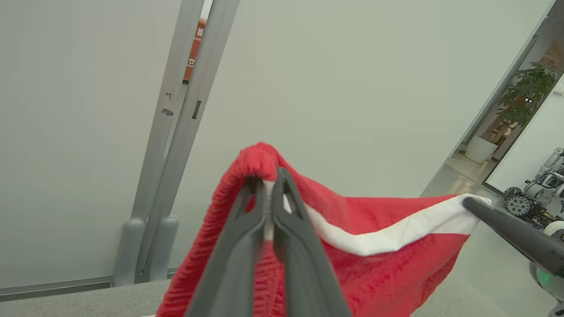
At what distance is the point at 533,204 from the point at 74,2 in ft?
12.54

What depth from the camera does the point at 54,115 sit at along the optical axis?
370 mm

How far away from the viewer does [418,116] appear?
83.2 cm

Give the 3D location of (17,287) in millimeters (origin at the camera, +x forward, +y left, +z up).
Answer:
(454, 475, -234)

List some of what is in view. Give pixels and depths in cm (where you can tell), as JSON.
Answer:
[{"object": "metal post", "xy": [170, 105], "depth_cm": 45.5}, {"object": "garment", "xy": [382, 265]}]

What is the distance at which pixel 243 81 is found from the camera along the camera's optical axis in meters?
0.50

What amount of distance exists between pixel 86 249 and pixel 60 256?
4.4cm

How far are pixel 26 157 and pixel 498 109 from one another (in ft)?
17.34

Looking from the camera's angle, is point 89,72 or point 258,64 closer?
point 89,72

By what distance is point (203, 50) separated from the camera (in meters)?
0.44

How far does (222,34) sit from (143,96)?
157 millimetres

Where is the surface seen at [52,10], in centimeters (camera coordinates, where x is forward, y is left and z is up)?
(31.7, 27.9, 18.2)

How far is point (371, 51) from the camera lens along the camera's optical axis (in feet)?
2.05

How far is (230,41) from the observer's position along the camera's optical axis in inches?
17.99

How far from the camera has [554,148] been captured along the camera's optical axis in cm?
313.9

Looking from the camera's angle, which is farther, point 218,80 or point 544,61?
point 544,61

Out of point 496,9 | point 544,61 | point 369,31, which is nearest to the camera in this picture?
point 369,31

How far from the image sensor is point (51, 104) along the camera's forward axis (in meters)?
0.36
